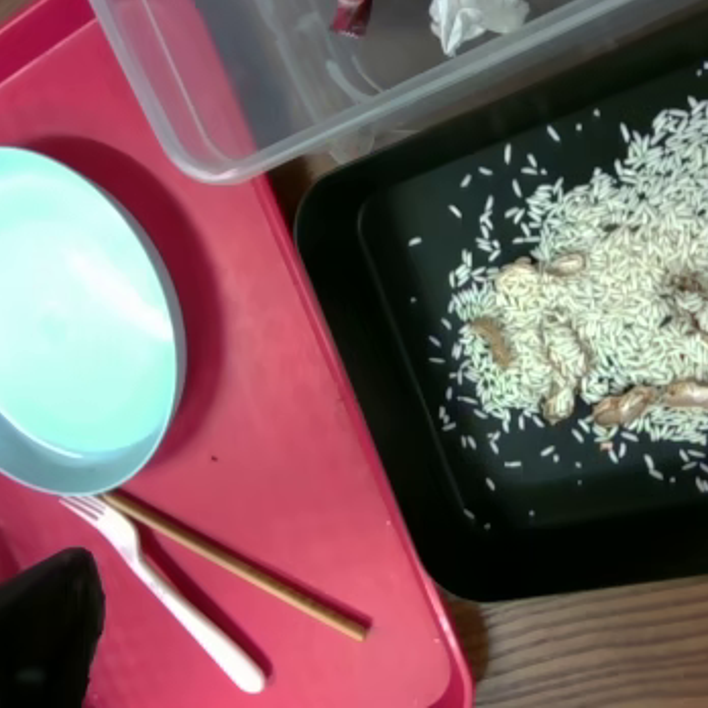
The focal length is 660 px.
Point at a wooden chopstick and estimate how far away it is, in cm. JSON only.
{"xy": [281, 588], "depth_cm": 35.4}
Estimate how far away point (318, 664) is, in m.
0.363
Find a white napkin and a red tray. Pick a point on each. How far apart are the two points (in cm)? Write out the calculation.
White napkin: pixel (479, 7), depth ≈ 22.6 cm
Red tray: pixel (263, 473), depth ≈ 34.1 cm
Difference in the image plane ≈ 20.9 cm
Depth difference = 34.1 - 22.6 = 11.5 cm
Distance = √(difference in the image plane² + depth difference²) = √(20.9² + 11.5²) = 23.9 cm
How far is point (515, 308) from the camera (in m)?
0.275
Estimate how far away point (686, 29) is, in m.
0.215
